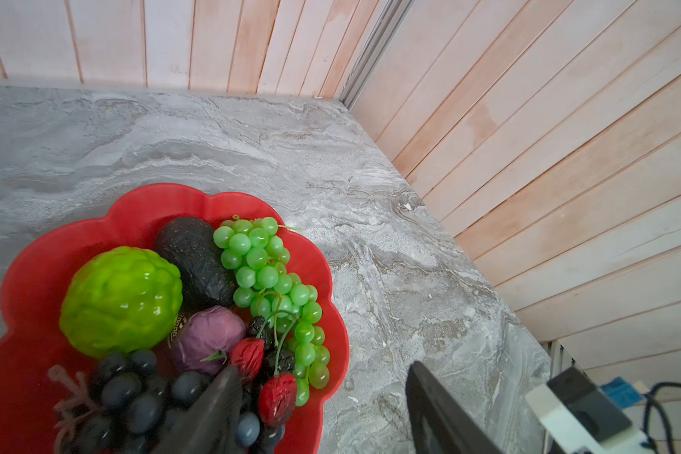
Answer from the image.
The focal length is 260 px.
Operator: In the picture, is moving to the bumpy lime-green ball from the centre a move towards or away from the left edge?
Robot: towards
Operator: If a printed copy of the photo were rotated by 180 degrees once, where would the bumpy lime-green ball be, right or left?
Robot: right
